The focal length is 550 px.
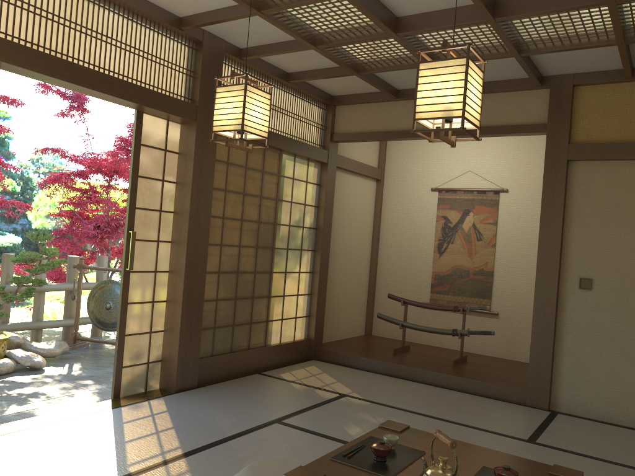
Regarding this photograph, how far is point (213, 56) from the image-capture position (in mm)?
4628

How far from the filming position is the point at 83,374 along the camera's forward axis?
523 centimetres

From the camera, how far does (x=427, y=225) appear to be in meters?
7.06

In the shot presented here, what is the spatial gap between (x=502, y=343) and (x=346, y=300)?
1920 millimetres

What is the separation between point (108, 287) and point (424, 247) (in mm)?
3865

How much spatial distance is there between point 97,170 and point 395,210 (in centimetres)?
430

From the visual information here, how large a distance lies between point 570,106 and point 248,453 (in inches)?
155

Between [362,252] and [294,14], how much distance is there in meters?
3.77

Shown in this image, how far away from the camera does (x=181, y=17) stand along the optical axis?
431 centimetres

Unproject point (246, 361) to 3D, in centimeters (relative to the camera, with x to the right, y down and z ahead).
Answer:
(-69, 119, 531)

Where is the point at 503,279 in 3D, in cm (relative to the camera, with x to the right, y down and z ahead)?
(220, 49, 651)

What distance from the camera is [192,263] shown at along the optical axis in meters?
4.57

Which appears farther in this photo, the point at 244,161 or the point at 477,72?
the point at 244,161

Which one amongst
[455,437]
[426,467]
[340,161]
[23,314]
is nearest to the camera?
[426,467]

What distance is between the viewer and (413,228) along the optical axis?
23.5ft

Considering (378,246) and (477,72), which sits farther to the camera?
(378,246)

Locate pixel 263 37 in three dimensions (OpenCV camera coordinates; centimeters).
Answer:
(-45, -168, 460)

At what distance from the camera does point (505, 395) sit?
507cm

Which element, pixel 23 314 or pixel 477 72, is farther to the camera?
pixel 23 314

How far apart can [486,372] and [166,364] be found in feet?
10.4

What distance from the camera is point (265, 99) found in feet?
9.78

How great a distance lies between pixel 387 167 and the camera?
7.41m

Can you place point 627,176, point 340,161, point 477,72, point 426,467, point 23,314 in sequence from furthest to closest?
point 23,314 > point 340,161 > point 627,176 > point 477,72 > point 426,467
